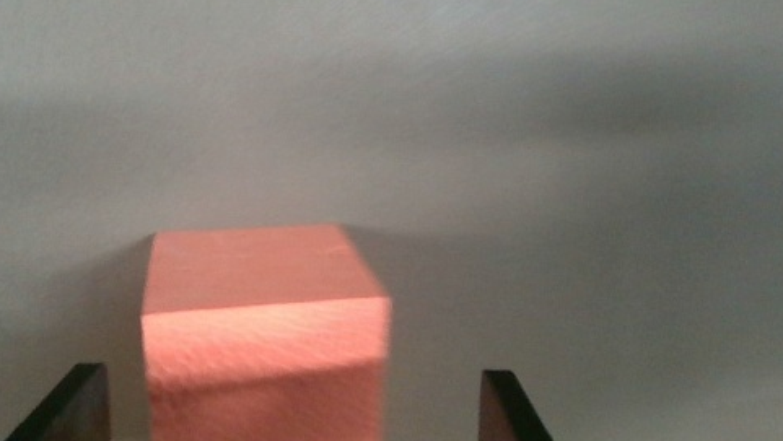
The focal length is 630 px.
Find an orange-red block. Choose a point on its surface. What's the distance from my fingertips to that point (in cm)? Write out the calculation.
Where the fingertips would meet: at (296, 401), depth ≈ 16.4 cm
Orange-red block: at (267, 391), depth ≈ 14.3 cm
Ahead = object depth − fingertip depth = 14.3 − 16.4 = -2.1 cm
Right of the fingertips ≈ -0.5 cm
Down from the fingertips ≈ -1.0 cm
Distance = √(ahead² + right² + down²) = √((-2.1)² + (-0.5)² + (-1.0)²) = 2.4 cm
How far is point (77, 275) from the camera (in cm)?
19.8
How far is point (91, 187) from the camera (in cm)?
19.4
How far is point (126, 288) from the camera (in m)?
0.203
